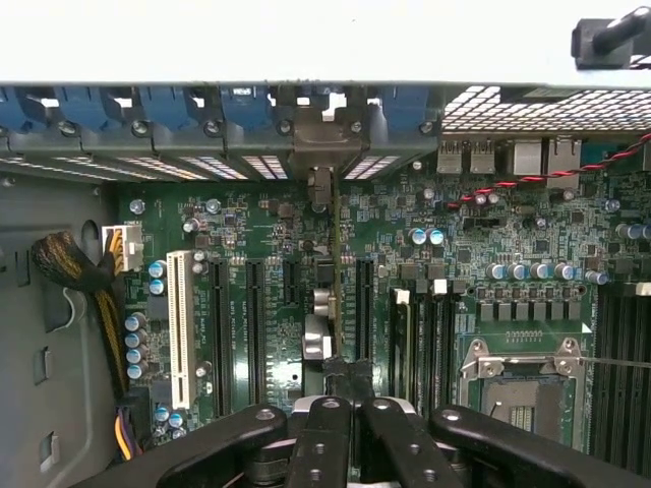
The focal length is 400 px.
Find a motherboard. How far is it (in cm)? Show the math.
Location: (466, 302)
Endpoints: (126, 298), (598, 307)
Size in the image = sqrt((598 - 126)^2 + (307 - 298)^2) = 472 px
Physical size: about 27.4 cm
Depth = focal length * physical size / size in the image = 400 * 27.4 / 472 = 23.2 cm
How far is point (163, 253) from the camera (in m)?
0.222
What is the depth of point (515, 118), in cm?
16.8
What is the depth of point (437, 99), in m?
0.111
